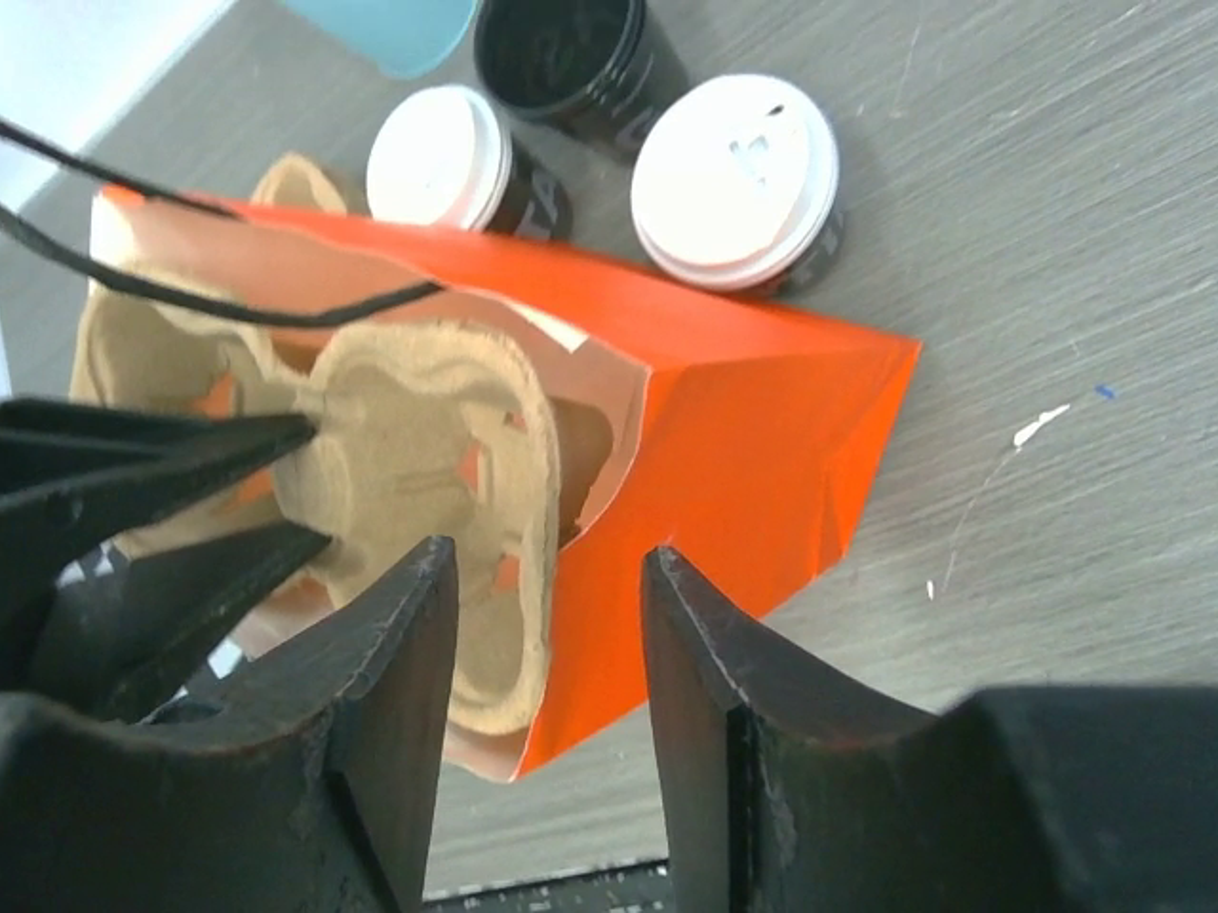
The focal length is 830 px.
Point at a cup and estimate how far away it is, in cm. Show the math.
Location: (733, 181)
Edges: (737, 75), (737, 291)
Size in the image = 291 − 75 = 216 px
Actual size ≈ 8.9 cm
Depth = focal length × actual size / size in the image = 830 × 8.9 / 216 = 34.2 cm
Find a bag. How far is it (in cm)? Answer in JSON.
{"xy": [678, 409], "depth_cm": 19.8}
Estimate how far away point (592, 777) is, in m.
0.479
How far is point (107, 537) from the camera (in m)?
0.189
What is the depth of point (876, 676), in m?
0.401
